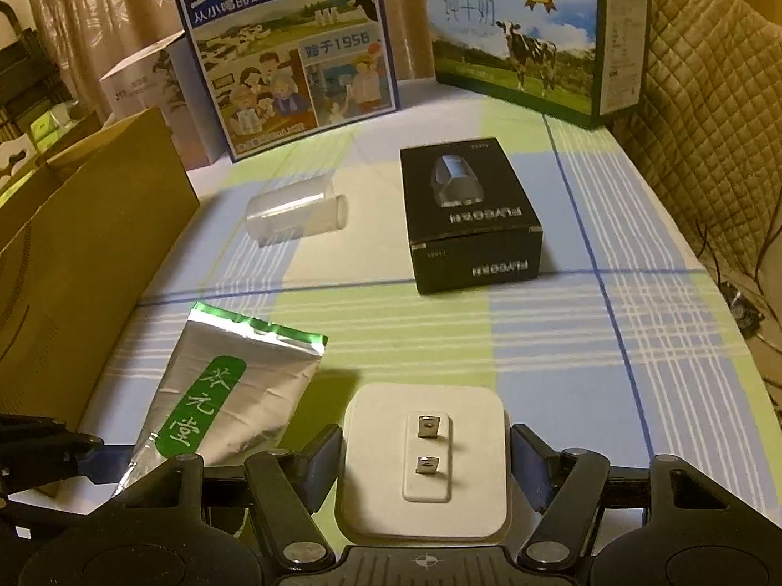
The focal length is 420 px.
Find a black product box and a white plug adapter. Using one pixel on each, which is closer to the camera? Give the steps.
Black product box: at (466, 215), depth ≈ 24.3 cm
White plug adapter: at (426, 443), depth ≈ 12.2 cm
Comparison: 12.2 < 24.3
Answer: white plug adapter
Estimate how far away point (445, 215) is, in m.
0.245
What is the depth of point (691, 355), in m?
0.210
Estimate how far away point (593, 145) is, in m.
0.377
